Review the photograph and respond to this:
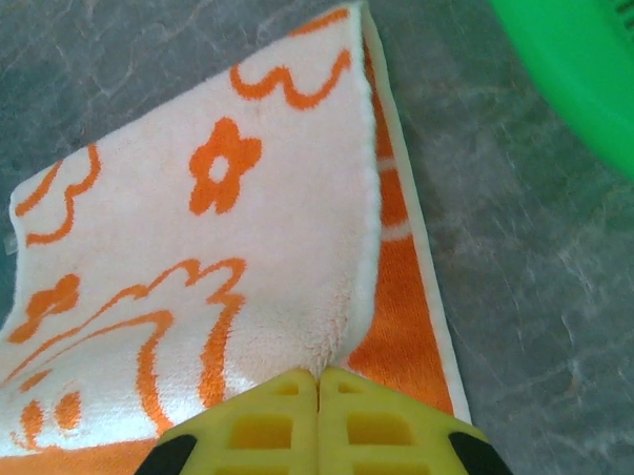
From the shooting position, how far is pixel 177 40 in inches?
9.43

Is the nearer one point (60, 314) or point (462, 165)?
point (462, 165)

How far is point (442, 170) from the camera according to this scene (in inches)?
7.13

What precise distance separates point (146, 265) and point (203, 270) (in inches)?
1.73

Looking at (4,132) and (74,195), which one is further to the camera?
(4,132)

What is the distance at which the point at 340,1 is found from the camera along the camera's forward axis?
197mm

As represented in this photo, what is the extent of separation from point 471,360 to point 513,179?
0.263 feet

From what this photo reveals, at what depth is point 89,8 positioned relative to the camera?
0.269 metres

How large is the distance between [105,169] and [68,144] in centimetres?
6.4

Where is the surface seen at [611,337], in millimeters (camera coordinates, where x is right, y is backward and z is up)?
(114, -158, -39)

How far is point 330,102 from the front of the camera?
0.589 feet

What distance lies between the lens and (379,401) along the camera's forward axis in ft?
0.242

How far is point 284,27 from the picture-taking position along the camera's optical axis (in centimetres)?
21.0

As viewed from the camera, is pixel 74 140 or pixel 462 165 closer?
pixel 462 165

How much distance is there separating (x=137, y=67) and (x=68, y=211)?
0.099 meters

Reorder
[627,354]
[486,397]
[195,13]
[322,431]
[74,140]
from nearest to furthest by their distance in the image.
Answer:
[322,431], [627,354], [486,397], [195,13], [74,140]

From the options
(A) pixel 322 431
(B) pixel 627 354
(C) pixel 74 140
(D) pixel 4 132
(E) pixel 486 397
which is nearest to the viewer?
(A) pixel 322 431

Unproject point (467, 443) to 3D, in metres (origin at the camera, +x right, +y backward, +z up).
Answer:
(0.022, -0.061, -0.031)

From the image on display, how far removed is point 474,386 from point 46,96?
32.8 cm

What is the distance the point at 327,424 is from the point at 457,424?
0.070 feet

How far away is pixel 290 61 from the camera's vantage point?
7.47 inches

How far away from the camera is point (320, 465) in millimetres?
57

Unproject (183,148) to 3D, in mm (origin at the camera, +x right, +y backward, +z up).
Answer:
(-72, -220, 48)
